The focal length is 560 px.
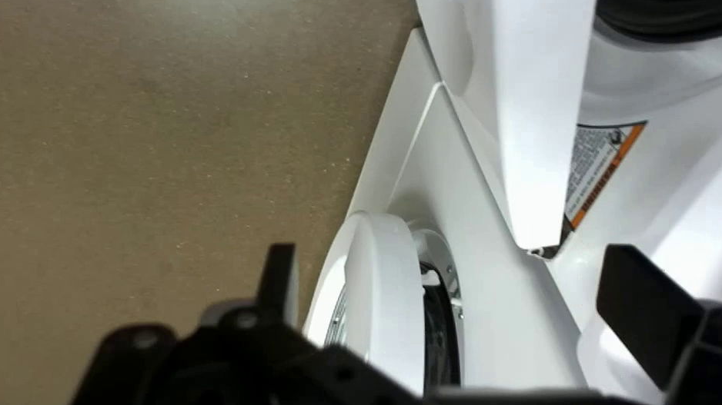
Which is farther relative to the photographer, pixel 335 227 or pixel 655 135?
pixel 335 227

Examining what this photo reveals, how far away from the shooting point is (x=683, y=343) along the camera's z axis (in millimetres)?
124

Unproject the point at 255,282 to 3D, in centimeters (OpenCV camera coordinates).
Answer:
(-22.5, 17.0, 118.9)

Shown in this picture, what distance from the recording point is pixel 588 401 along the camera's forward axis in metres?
0.096

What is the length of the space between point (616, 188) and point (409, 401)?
0.792 feet

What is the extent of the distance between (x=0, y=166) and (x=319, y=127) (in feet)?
1.976

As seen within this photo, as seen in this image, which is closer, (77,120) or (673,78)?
(673,78)

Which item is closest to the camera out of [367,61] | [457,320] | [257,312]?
[257,312]

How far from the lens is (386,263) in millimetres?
460

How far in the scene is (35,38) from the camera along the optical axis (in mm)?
921

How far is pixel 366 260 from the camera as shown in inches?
18.98

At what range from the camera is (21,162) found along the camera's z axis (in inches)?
40.47

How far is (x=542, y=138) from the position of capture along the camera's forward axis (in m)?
0.241

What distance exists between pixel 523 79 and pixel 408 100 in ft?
1.959

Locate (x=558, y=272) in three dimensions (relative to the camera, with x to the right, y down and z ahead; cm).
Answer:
(11.0, 3.9, 31.9)

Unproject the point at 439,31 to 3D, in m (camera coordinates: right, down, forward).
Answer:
(0.055, -0.120, 0.400)

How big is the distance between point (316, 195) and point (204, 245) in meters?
0.257

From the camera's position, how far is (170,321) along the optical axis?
1235 millimetres

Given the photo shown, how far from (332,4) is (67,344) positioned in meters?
0.956

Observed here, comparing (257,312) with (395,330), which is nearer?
(257,312)

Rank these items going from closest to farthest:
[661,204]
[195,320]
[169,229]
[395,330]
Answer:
[661,204], [395,330], [169,229], [195,320]

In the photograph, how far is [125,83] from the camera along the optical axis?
96.3 cm

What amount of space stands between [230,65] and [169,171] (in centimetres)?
24.3
